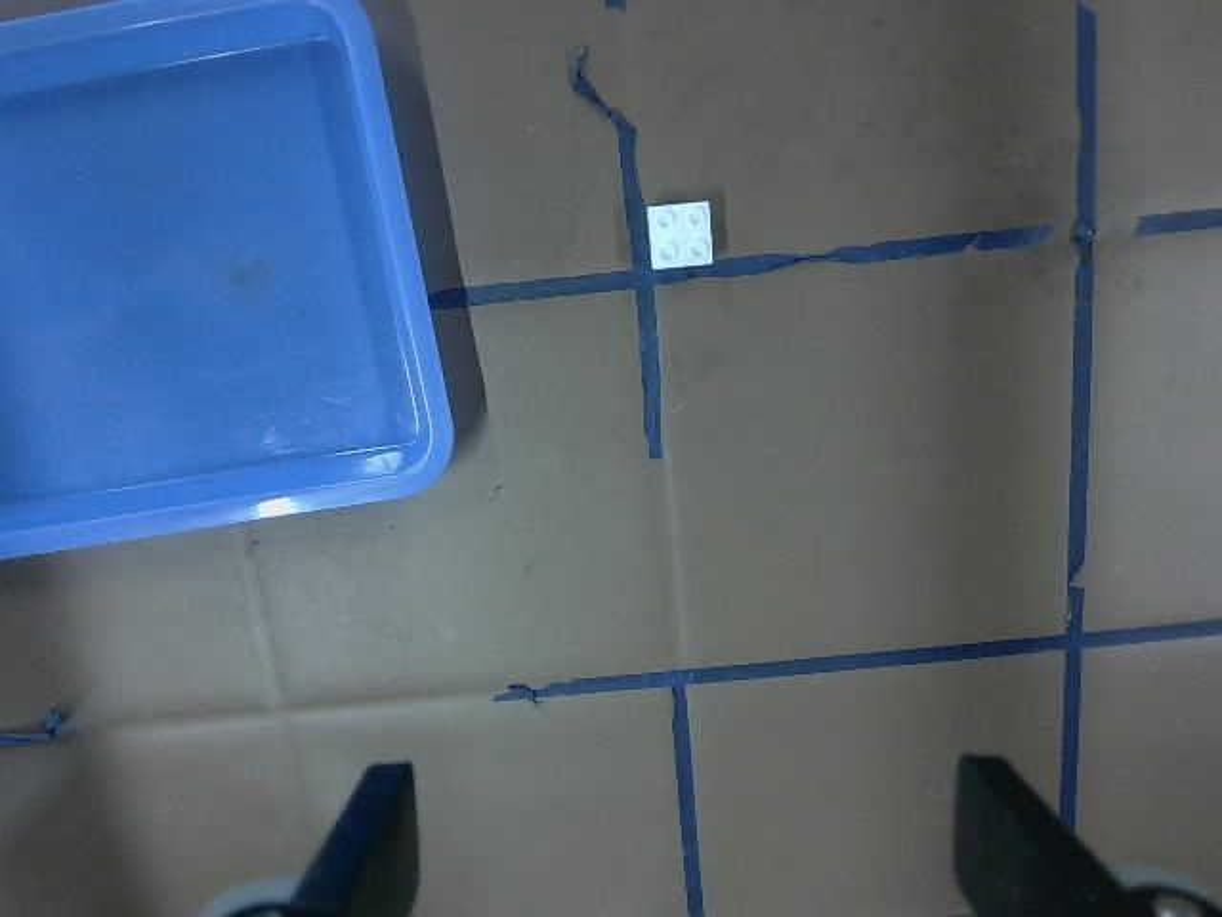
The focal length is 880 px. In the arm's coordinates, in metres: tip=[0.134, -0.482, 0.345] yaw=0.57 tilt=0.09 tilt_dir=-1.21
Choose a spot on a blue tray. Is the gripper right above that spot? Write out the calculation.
Blue tray: at (218, 348)
Where the gripper would land: (648, 449)
Offset right in the image: about -0.239 m
Offset up in the image: about 0.061 m
Image right, in the arm's axes = (cos(yaw), sin(yaw)) = (cos(0.57), sin(0.57)) = (0.842, 0.540)
Image up, in the arm's axes = (-sin(yaw), cos(yaw)) = (-0.540, 0.842)
Move = offset right * image right + offset up * image up = -0.239 * (0.842, 0.540) + 0.061 * (-0.540, 0.842) = (-0.234, -0.078) m
New position = tip + move = (0.134, -0.482) + (-0.234, -0.078) = (-0.100, -0.560) m
Length of the move = sqrt((-0.234)^2 + (-0.078)^2) = 0.247 m
Lined up (within 0.02 m)? 0.247 >= 0.02, so no
